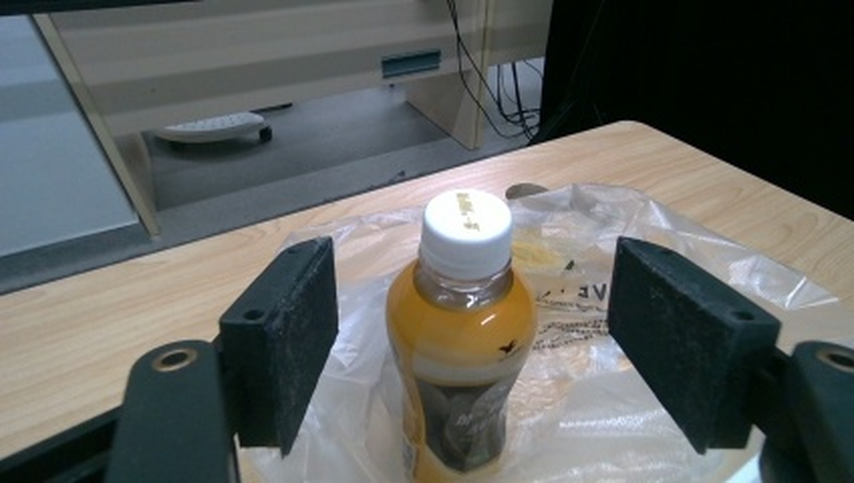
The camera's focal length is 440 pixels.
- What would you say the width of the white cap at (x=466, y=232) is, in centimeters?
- About 2.8 cm, judging by the image.
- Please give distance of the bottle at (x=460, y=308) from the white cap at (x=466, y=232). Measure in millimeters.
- About 28 mm.
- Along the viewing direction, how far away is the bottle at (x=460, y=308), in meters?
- I'd say 0.147 m.
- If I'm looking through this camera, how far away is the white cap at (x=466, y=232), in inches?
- Somewhere near 5.3 in.
